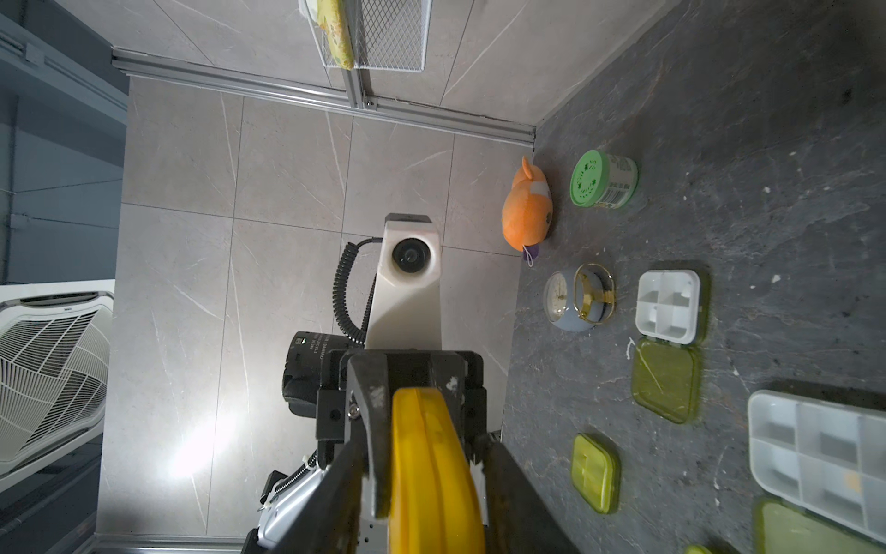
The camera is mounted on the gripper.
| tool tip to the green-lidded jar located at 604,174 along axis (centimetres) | 33.9 |
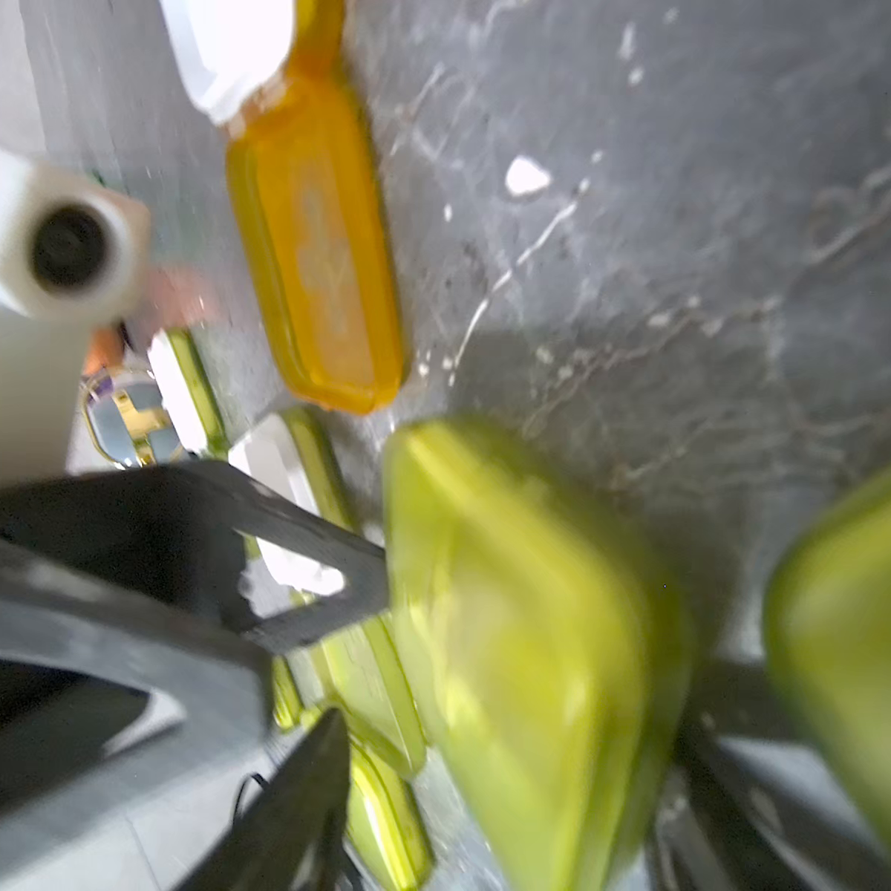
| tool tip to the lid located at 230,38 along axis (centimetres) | 7.7 |
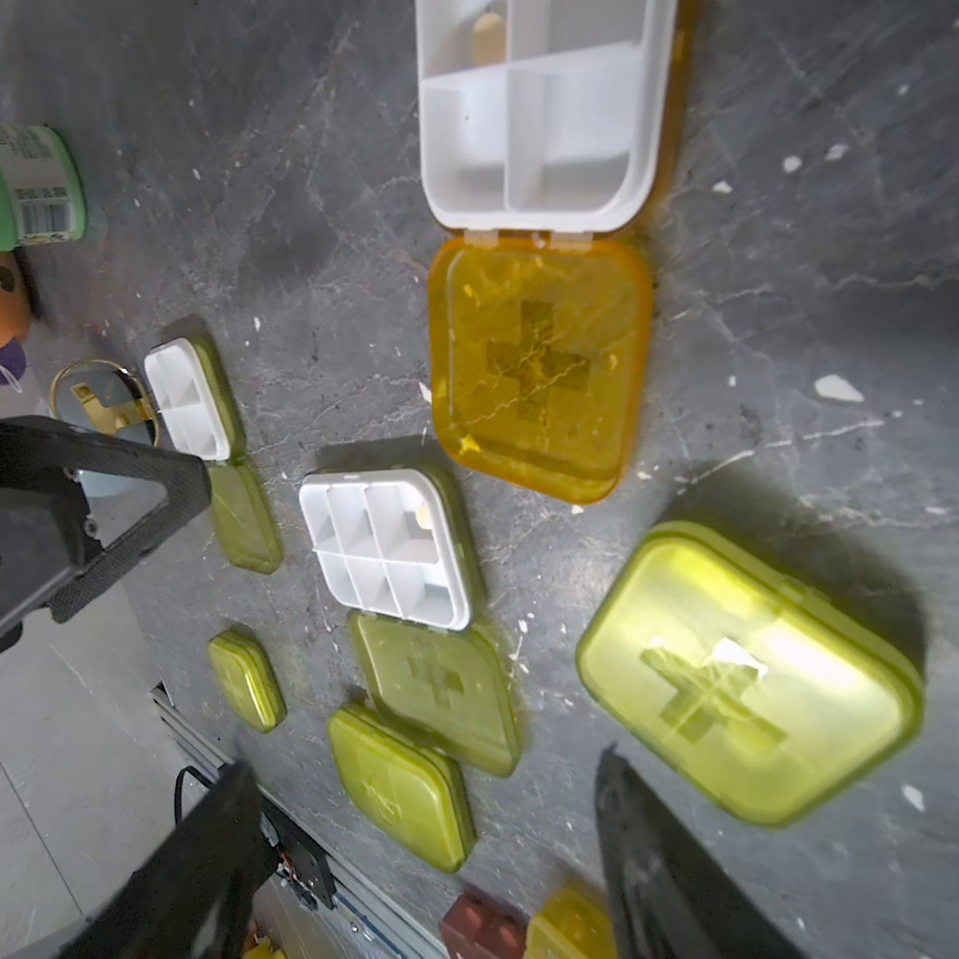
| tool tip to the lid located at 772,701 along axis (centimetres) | 4.2 |
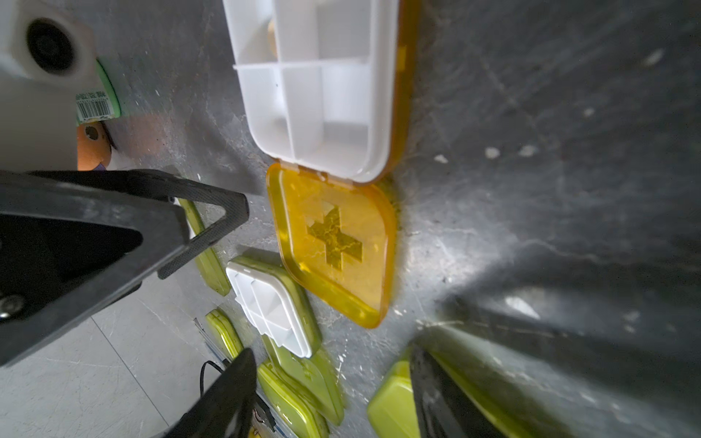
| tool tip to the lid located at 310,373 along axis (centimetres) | 7.6 |
